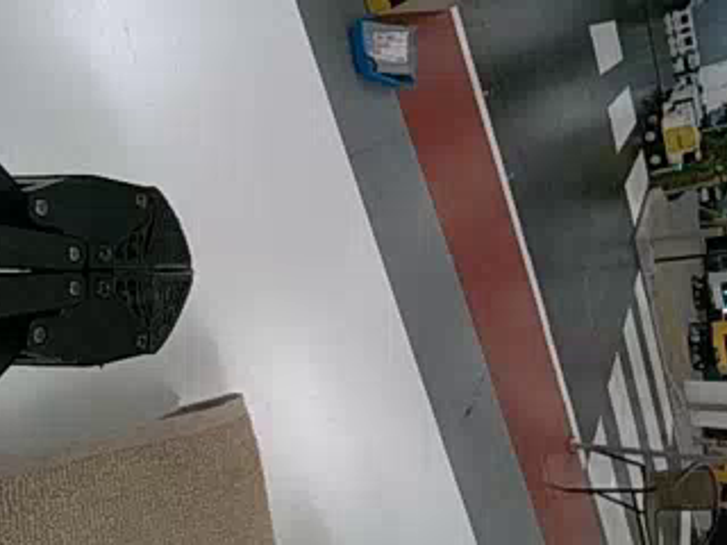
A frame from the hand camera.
<question>What distance is there between the spot at (x=321, y=53) and the spot at (x=387, y=260)? I need it in metres.</question>
<answer>About 0.79 m</answer>
<question>the camera and the spot at (x=321, y=53) more than 0.9 m apart? Answer yes or no.</question>
<answer>Yes</answer>
<question>How far off is the spot at (x=319, y=178) from whoever took this picture? I need it in metres.</question>
<answer>About 0.42 m</answer>
